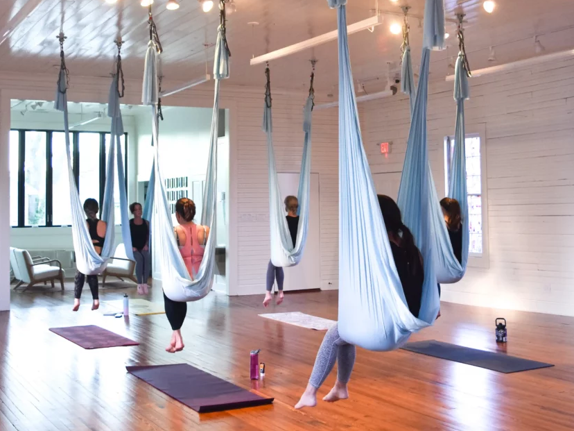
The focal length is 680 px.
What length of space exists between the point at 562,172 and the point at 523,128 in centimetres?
87

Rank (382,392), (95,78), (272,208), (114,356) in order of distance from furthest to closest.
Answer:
(95,78), (272,208), (114,356), (382,392)

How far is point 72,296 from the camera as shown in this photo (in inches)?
450

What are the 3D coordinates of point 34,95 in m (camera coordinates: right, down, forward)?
(-3.74, -1.78, 10.01)

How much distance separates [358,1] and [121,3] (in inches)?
92.8

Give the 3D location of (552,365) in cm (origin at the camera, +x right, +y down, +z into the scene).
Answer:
(233, 131, 598)

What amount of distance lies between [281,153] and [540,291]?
476cm

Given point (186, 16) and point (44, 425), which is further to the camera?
point (186, 16)

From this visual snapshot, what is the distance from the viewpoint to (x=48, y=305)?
1019 centimetres

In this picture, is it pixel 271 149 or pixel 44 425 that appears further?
pixel 271 149

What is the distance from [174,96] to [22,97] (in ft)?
7.44

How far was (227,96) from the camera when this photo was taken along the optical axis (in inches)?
440

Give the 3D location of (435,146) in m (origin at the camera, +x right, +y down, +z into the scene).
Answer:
(2.31, -1.08, 10.63)

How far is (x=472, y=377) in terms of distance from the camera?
5.61 metres

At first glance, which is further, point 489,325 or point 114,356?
point 489,325

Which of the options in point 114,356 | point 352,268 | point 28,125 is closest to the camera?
point 352,268

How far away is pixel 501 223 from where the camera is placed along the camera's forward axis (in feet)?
31.6

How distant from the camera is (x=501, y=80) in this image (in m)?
9.59

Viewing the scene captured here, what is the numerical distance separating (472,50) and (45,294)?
7.89m

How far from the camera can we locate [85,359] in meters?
6.40

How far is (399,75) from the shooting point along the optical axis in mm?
10328

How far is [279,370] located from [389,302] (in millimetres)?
2718

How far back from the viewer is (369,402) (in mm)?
4916
